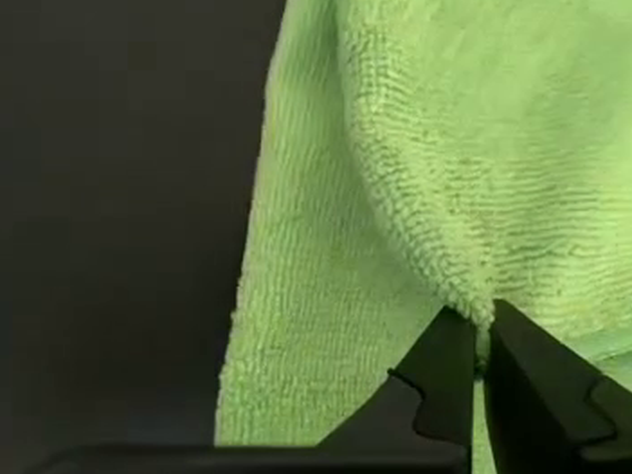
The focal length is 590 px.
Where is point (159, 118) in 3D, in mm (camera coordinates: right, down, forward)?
(-36, -28, 145)

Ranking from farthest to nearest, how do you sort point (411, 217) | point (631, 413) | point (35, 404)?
point (35, 404)
point (411, 217)
point (631, 413)

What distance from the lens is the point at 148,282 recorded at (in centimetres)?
14.3

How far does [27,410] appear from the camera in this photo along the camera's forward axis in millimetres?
140

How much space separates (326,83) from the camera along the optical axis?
13.7 centimetres

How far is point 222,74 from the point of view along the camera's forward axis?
0.146m

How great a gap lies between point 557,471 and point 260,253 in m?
0.086

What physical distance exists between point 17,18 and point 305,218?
8.0cm

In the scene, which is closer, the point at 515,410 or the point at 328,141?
the point at 515,410

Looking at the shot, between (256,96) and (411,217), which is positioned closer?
(411,217)

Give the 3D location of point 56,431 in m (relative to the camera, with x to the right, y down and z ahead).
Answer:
(-0.056, 0.043, 0.140)

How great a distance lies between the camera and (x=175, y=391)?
14.2 cm

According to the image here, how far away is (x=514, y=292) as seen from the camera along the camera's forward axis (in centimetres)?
11.5

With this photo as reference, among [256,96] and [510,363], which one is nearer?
[510,363]

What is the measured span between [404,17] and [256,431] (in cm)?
9.5

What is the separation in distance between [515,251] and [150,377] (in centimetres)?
8.7

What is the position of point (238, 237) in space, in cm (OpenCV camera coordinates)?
(-1.8, 0.0, 14.5)

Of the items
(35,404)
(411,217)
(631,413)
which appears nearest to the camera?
(631,413)

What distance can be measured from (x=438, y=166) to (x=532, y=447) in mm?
66

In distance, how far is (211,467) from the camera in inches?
1.44

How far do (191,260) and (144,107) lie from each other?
3.8 centimetres

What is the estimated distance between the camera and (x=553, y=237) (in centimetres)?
12.0

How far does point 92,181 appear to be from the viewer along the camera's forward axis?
143 millimetres
